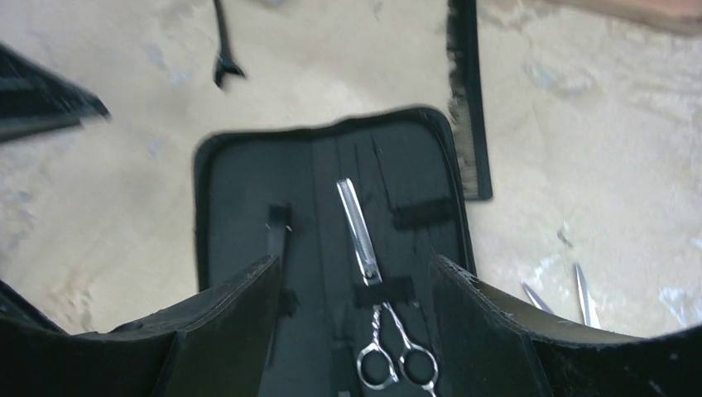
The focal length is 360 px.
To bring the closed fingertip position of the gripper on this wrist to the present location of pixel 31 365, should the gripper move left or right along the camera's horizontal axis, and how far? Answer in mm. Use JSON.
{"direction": "left", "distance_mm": 35}

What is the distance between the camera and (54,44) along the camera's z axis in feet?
1.237

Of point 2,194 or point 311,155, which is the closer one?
point 311,155

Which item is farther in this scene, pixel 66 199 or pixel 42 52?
pixel 42 52

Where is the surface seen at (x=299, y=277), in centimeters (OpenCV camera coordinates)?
(-4.2, 5.4, 26.0)

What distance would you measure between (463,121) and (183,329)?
9.34 inches

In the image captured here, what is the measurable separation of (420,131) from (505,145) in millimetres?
60

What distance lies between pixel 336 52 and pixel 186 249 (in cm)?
20.6

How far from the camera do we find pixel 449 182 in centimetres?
24.7

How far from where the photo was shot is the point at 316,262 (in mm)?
263

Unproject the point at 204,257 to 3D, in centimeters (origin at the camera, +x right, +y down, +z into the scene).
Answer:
(-10.9, 3.9, 25.6)

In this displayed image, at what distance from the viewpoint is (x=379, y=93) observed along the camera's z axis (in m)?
0.282

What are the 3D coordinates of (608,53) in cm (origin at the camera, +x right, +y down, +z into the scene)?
(17.5, -10.5, 24.7)

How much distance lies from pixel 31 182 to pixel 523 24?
471 mm

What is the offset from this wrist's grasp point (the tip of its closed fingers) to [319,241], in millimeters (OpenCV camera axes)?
(-27, 1, 117)

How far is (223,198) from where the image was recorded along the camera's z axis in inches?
10.65

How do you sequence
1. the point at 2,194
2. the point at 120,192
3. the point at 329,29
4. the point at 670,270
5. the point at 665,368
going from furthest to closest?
the point at 2,194
the point at 120,192
the point at 329,29
the point at 670,270
the point at 665,368

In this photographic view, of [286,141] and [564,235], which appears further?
[286,141]

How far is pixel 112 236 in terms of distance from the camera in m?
0.320

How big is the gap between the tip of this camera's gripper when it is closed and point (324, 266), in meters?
0.117

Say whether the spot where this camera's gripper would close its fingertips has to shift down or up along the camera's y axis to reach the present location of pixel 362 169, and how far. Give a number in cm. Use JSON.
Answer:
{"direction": "up", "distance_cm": 5.2}

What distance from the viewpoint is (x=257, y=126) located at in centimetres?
30.3

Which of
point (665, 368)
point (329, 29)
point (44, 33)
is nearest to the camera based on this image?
point (665, 368)

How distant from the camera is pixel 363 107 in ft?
0.929

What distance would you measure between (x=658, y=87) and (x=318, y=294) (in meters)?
0.270

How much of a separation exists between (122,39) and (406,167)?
319mm

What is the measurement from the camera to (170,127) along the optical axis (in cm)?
32.4
